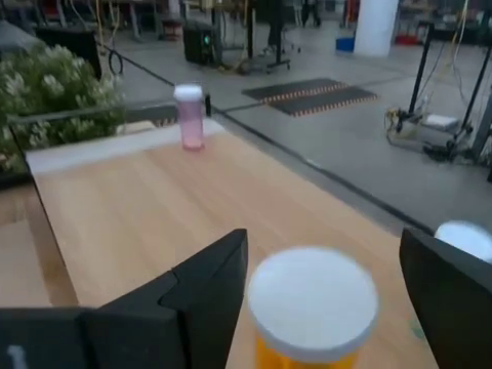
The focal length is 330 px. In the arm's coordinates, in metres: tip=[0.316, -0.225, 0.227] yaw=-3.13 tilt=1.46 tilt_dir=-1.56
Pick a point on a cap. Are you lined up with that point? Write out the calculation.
Cap: pixel (312, 292)
Where the gripper would land, going straight down: (321, 274)
Gap right in the picture ≈ -0.004 m
Gap up in the picture ≈ -0.008 m
Picture right, in the arm's axes = (cos(yaw), sin(yaw)) = (cos(-3.13), sin(-3.13)) = (-1.000, -0.012)
Picture up, in the arm's axes = (-sin(yaw), cos(yaw)) = (0.012, -1.000)
Move = gap right * picture right + gap up * picture up = -0.004 * (-1.000, -0.012) + (-0.008) * (0.012, -1.000) = (0.004, 0.008) m
New position = tip + move = (0.316, -0.225) + (0.004, 0.008) = (0.320, -0.217) m
Distance to move = sqrt(0.004^2 + 0.008^2) = 0.009 m
Lined up (within 0.02 m)? 0.009 < 0.02, so yes
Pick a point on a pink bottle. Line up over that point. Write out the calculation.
Pink bottle: pixel (189, 93)
Where the gripper would land, going straight down: (321, 274)
Gap right in the picture ≈ -0.115 m
Gap up in the picture ≈ 0.244 m
Picture right, in the arm's axes = (cos(yaw), sin(yaw)) = (cos(-3.13), sin(-3.13)) = (-1.000, -0.012)
Picture up, in the arm's axes = (-sin(yaw), cos(yaw)) = (0.012, -1.000)
Move = gap right * picture right + gap up * picture up = -0.115 * (-1.000, -0.012) + 0.244 * (0.012, -1.000) = (0.118, -0.243) m
New position = tip + move = (0.316, -0.225) + (0.118, -0.243) = (0.434, -0.468) m
Distance to move = sqrt(0.118^2 + (-0.243)^2) = 0.270 m
Lined up before the move (within 0.02 m)? 0.270 >= 0.02, so no
